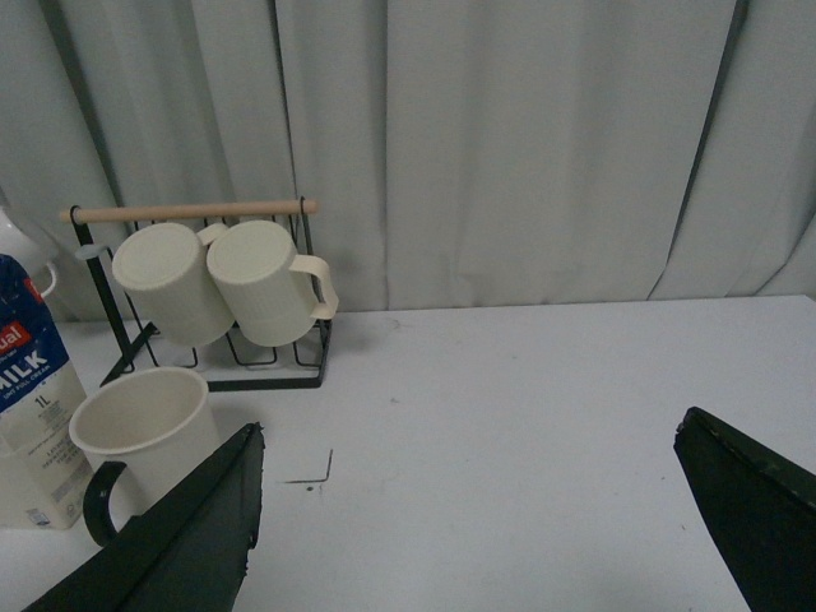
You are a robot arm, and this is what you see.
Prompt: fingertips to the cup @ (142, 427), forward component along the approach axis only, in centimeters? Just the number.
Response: 23.6

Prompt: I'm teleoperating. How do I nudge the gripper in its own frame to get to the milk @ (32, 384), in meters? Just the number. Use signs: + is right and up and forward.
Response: [-0.265, -0.145, 0.195]

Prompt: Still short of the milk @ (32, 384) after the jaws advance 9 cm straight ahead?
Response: Yes.

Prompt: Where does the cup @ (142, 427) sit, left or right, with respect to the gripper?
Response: left

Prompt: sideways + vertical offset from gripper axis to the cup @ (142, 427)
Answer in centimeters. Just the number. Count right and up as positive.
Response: [-22.9, -22.1]

